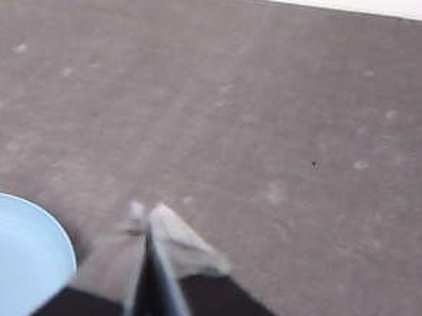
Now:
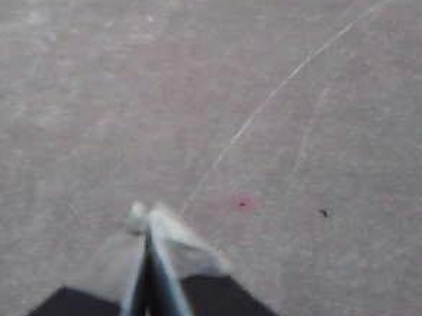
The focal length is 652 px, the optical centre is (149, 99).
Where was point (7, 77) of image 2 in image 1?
[255, 268]
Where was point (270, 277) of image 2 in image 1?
out of view
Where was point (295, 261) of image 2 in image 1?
out of view
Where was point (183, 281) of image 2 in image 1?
on the gripper
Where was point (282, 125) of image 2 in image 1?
out of view
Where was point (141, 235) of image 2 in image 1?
on the gripper
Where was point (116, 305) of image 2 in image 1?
on the gripper
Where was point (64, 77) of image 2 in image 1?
[303, 280]
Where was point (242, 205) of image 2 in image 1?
out of view
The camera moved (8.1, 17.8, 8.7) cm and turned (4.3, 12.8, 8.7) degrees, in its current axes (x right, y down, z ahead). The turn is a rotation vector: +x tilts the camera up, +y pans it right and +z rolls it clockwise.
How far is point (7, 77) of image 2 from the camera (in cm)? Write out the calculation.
Same point in image 1: (255, 268)
Lens distortion: small
Without the rotation = (255, 268) rotated by (-4.3, -12.8, -8.7) degrees = (138, 311)
Disparity in y = 311 - 77 = 234 px
Pixels from centre = 311 - 99 = 212 px
Depth = (focal length · move down - pixels from centre · move ahead) / disparity = (652 · 17.8 - 212 · 8.7) / 234 = (11605.6 - 1844.4) / 234 = 9761.2 / 234 = 41.7 cm
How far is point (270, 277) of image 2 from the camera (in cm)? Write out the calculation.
Same point in image 1: out of view, so can't triangulate
Estimated depth ≈ 27.3 cm
